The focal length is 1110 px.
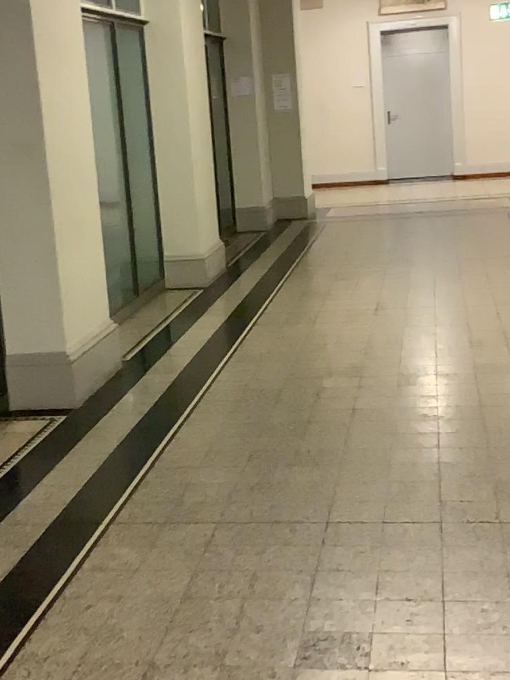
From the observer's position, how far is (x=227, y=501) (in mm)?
4307

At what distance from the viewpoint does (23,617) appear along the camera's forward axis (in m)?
3.43

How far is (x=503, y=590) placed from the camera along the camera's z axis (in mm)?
3371

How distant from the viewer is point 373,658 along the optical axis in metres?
3.05

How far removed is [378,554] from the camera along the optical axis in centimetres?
372

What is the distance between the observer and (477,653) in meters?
3.03
